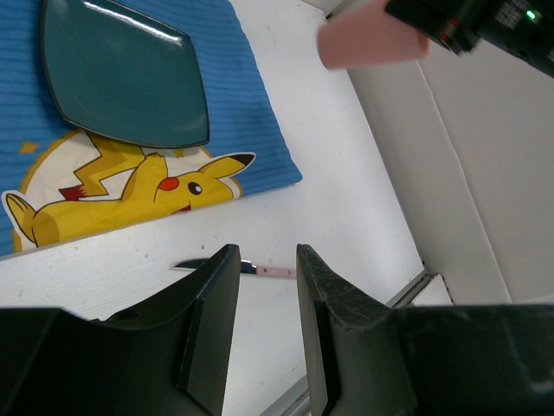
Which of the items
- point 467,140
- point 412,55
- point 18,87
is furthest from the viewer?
point 467,140

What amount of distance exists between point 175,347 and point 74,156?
336mm

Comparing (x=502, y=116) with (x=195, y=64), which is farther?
(x=502, y=116)

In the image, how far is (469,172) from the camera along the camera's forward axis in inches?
30.30

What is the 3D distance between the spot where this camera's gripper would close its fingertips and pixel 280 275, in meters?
0.333

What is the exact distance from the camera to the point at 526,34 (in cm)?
29.7

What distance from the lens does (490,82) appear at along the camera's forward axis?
28.03 inches

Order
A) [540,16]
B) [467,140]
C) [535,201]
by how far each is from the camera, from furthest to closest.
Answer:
[467,140] > [535,201] > [540,16]

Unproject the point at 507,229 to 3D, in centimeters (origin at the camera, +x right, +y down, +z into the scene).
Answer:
(50.5, 3.6, 74.2)

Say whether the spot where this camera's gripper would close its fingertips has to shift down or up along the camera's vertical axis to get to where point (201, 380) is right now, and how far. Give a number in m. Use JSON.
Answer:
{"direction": "down", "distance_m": 0.024}

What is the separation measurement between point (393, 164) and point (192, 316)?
2.879 feet

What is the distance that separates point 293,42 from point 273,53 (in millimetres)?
100

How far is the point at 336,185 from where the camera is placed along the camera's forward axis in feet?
2.154

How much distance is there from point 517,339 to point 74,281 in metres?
0.344

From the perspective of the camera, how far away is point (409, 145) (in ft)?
2.775

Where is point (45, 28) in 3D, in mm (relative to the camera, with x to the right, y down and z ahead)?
(-234, -184, 335)

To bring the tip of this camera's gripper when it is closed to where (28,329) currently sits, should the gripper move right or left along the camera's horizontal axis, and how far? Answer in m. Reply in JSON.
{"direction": "left", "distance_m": 0.019}

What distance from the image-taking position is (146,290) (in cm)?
34.4

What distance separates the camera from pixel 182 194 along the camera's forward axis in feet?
1.295

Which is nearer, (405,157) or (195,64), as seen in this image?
(195,64)

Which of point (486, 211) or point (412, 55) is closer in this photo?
point (412, 55)

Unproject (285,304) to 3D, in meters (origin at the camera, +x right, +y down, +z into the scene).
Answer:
(0.008, 0.127, 0.470)

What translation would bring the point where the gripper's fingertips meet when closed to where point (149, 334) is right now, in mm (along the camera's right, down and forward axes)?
(-14, 2, -99)

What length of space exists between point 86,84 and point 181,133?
11.0cm

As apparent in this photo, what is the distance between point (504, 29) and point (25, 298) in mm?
478

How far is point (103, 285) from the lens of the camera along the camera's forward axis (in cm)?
31.8

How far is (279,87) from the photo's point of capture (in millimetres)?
621
